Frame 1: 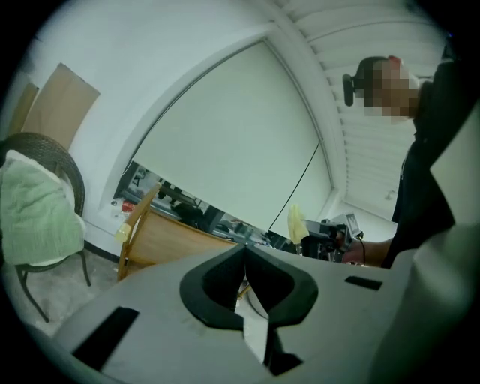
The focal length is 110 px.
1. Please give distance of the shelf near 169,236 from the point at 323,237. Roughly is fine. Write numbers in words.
twenty-two inches
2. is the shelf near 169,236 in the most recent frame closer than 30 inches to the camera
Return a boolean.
true
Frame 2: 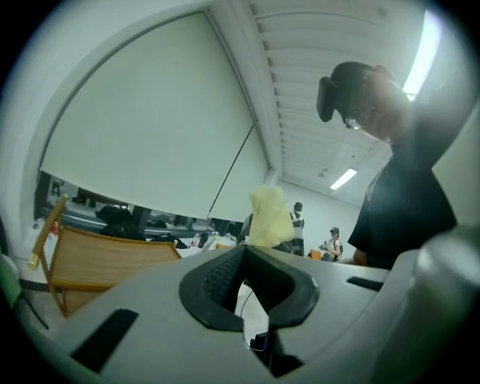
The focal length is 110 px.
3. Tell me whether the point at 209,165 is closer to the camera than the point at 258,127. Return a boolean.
true
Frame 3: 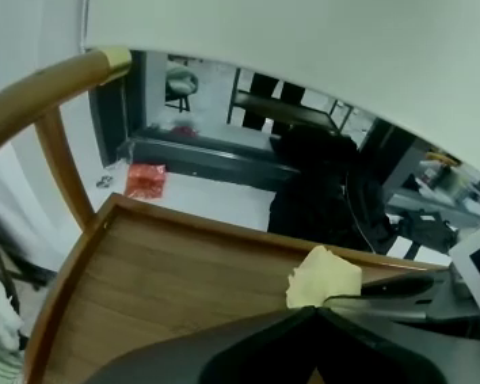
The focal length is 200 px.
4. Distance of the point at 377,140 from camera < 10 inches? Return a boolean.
false
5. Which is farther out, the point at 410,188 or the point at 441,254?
the point at 410,188
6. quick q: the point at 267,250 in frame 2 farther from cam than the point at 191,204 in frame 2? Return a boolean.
false
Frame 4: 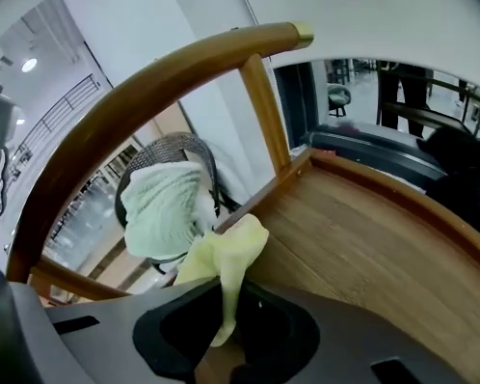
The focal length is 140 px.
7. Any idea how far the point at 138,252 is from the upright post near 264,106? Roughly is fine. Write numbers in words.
twenty-four inches
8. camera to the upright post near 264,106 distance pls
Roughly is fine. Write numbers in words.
four inches
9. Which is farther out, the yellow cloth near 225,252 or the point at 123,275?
the point at 123,275
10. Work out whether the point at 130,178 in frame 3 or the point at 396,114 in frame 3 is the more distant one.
the point at 130,178 in frame 3
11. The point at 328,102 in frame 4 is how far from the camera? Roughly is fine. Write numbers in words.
thirty inches
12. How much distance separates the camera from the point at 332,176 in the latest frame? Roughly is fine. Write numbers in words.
five inches
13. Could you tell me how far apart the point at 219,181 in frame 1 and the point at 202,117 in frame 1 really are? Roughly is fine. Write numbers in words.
twenty-one inches
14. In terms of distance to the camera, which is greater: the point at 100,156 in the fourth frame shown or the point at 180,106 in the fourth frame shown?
the point at 180,106 in the fourth frame shown
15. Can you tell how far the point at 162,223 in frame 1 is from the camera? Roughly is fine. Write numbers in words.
eighteen inches
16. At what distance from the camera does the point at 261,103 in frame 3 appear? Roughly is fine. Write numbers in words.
forty-seven inches
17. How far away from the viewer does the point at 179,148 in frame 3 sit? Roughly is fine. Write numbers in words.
twenty-eight inches
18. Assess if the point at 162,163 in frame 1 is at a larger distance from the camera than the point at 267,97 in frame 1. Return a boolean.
false
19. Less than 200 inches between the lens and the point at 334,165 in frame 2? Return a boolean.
true
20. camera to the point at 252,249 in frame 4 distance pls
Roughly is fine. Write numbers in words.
four inches
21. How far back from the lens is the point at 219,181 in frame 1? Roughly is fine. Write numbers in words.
thirty-nine inches
